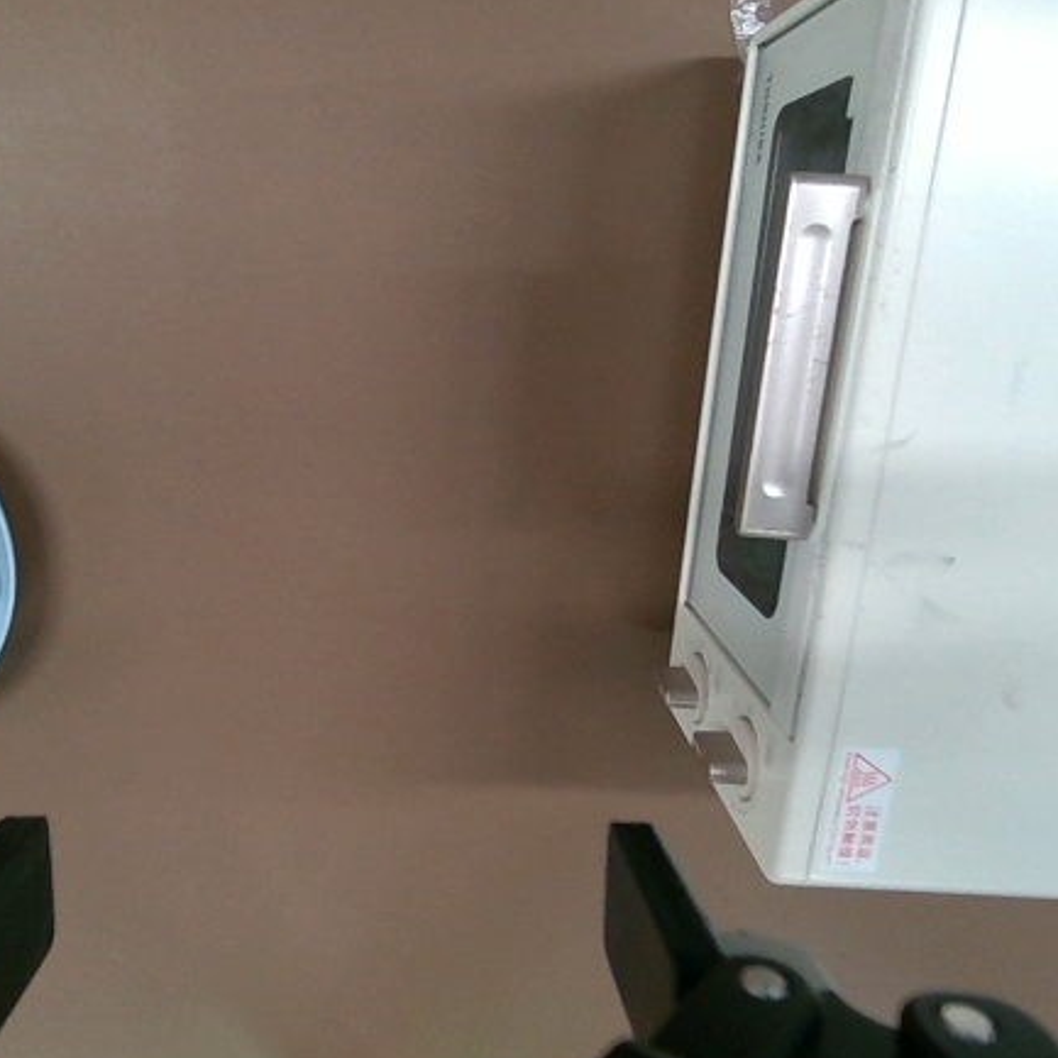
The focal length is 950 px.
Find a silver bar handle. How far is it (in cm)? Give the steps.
Pixel: (822, 216)
Endpoints: (771, 537), (829, 175)
Size in pixels = √((829 - 771)² + (537 - 175)²) = 367 px
Real size ≈ 13.2 cm
Distance from the camera = focal length · real size / size in pixels = 950 · 13.2 / 367 = 34.2 cm
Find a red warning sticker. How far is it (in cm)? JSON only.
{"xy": [866, 790], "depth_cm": 36.5}
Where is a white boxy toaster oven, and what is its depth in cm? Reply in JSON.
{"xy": [919, 682], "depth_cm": 35.3}
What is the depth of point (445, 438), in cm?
53.8
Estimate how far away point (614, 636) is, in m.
0.567
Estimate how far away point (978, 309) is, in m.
0.319
